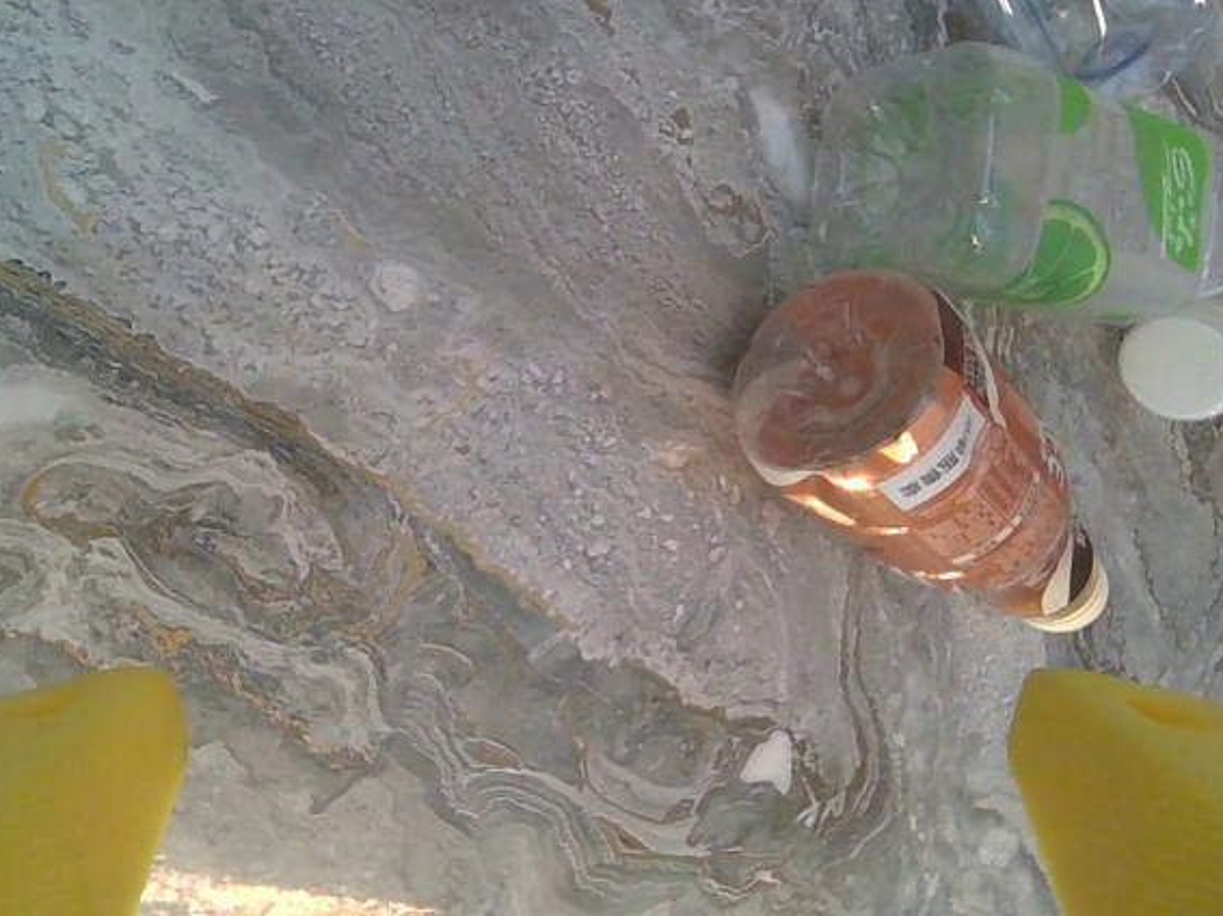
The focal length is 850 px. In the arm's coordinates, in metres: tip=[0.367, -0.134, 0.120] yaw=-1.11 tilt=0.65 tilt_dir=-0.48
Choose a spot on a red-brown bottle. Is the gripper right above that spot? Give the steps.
Red-brown bottle: pixel (908, 450)
Spot straight below the gripper: (344, 530)
Offset right in the image ≈ 0.100 m
Offset up in the image ≈ 0.017 m
Image right, in the arm's axes = (cos(yaw), sin(yaw)) = (cos(-1.11), sin(-1.11)) = (0.445, -0.896)
Image up, in the arm's axes = (-sin(yaw), cos(yaw)) = (0.896, 0.445)
Move = offset right * image right + offset up * image up = 0.100 * (0.445, -0.896) + 0.017 * (0.896, 0.445) = (0.060, -0.082) m
New position = tip + move = (0.367, -0.134) + (0.060, -0.082) = (0.427, -0.216) m
Distance to move = sqrt(0.060^2 + (-0.082)^2) = 0.102 m
Lined up (within 0.02 m)? 0.102 >= 0.02, so no
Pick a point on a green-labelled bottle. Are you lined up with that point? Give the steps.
Green-labelled bottle: pixel (1027, 182)
Spot straight below the gripper: (344, 530)
Offset right in the image ≈ 0.141 m
Offset up in the image ≈ 0.075 m
Image right, in the arm's axes = (cos(yaw), sin(yaw)) = (cos(-1.11), sin(-1.11)) = (0.445, -0.896)
Image up, in the arm's axes = (-sin(yaw), cos(yaw)) = (0.896, 0.445)
Move = offset right * image right + offset up * image up = 0.141 * (0.445, -0.896) + 0.075 * (0.896, 0.445) = (0.130, -0.093) m
New position = tip + move = (0.367, -0.134) + (0.130, -0.093) = (0.497, -0.227) m
Distance to move = sqrt(0.130^2 + (-0.093)^2) = 0.160 m
Lined up (within 0.02 m)? 0.160 >= 0.02, so no
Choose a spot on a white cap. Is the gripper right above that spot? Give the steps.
White cap: pixel (1189, 361)
Spot straight below the gripper: (344, 530)
Offset right in the image ≈ 0.273 m
Offset up in the image ≈ 0.031 m
Image right, in the arm's axes = (cos(yaw), sin(yaw)) = (cos(-1.11), sin(-1.11)) = (0.445, -0.896)
Image up, in the arm's axes = (-sin(yaw), cos(yaw)) = (0.896, 0.445)
Move = offset right * image right + offset up * image up = 0.273 * (0.445, -0.896) + 0.031 * (0.896, 0.445) = (0.149, -0.231) m
New position = tip + move = (0.367, -0.134) + (0.149, -0.231) = (0.516, -0.365) m
Distance to move = sqrt(0.149^2 + (-0.231)^2) = 0.275 m
Lined up (within 0.02 m)? 0.275 >= 0.02, so no
